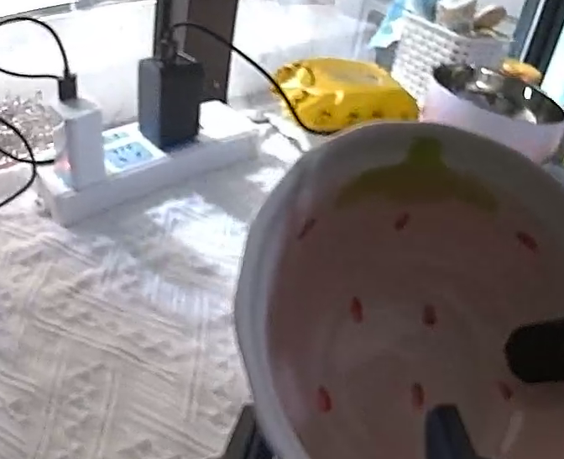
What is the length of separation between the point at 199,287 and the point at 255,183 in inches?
5.02

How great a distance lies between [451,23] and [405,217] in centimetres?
41.1

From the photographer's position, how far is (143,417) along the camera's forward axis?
9.48 inches

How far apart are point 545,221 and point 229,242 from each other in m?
0.244

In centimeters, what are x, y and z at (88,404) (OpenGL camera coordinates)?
(-10.2, -8.6, -24.1)

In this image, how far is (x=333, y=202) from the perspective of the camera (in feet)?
0.459

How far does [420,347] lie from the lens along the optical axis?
0.505 ft

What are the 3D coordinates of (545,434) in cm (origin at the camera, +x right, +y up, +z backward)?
(7.8, -6.0, -13.0)

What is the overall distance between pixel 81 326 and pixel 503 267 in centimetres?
23.2

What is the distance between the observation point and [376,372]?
0.480ft

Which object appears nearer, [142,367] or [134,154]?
[142,367]

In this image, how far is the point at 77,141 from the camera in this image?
1.077ft

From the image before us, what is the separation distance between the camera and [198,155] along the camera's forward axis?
0.410 meters

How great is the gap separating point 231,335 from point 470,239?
0.564ft

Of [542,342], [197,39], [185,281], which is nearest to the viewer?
[542,342]

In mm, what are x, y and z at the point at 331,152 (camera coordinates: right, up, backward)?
(12, 20, -131)

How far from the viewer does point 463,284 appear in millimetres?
159

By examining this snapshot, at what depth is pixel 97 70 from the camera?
58.7 centimetres

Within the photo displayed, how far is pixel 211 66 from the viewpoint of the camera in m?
0.566

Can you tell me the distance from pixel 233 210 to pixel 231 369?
14.7cm

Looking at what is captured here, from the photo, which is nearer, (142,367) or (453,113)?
(142,367)

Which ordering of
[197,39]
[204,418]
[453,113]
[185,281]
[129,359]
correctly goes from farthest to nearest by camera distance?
[197,39] → [453,113] → [185,281] → [129,359] → [204,418]

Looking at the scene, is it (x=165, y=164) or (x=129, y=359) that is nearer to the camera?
(x=129, y=359)
